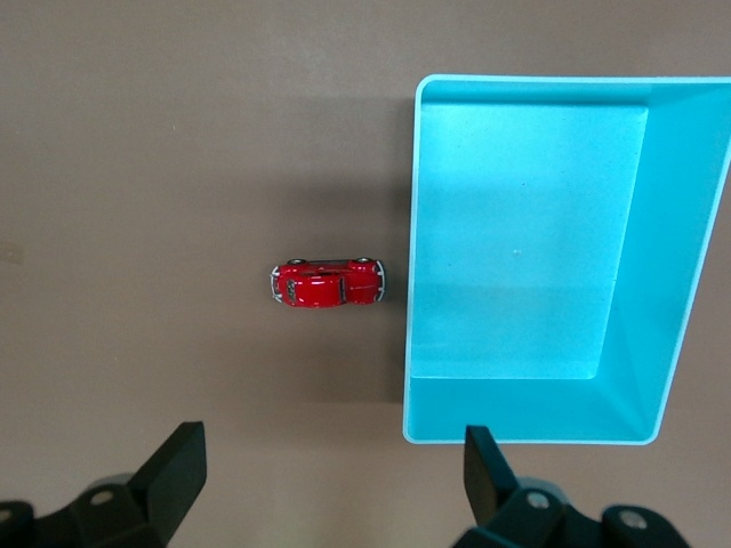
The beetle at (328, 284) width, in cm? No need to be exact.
Measured across, the beetle at (328, 284) comes to 5 centimetres.
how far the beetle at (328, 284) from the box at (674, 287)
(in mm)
Straight-line distance, the beetle at (328, 284) to the box at (674, 287): 311 millimetres.
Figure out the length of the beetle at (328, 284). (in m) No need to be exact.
From one end to the other, the beetle at (328, 284) is roughly 0.11 metres.
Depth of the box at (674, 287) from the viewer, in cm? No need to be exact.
The camera is separated from the box at (674, 287) by 39 centimetres.
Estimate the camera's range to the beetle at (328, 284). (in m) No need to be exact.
In this image, the depth of the beetle at (328, 284) is roughly 0.43 metres.
